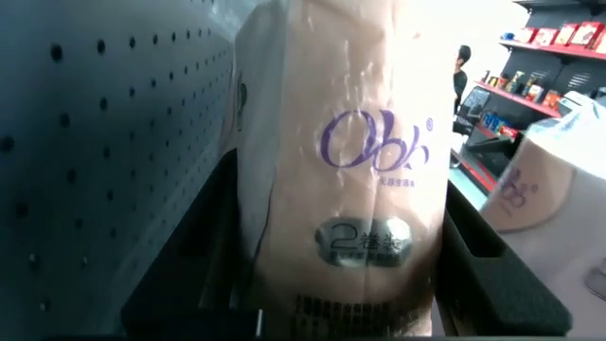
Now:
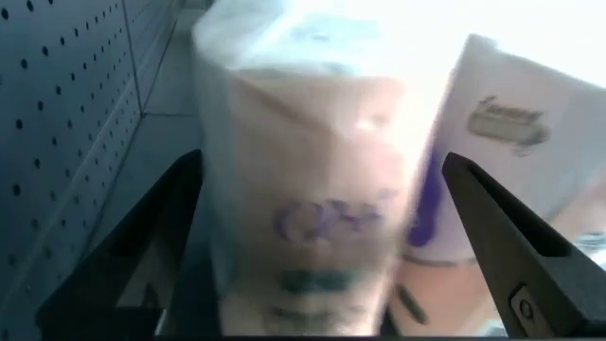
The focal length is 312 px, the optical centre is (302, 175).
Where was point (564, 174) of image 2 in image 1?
out of view
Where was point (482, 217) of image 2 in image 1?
on the gripper
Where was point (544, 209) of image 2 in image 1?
out of view
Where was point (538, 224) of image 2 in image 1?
on the gripper
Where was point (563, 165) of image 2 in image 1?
out of view
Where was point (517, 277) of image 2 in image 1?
on the gripper
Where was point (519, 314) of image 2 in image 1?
on the gripper
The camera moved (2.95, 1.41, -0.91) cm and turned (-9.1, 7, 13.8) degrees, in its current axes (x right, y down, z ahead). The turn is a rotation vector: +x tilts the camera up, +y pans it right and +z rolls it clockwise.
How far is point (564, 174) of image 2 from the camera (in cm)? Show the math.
Same point in image 1: out of view, so can't triangulate
Estimated depth ≈ 11.4 cm
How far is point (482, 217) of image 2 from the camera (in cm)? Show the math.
Same point in image 1: it moves with the camera, so can't triangulate
Estimated depth ≈ 9.8 cm
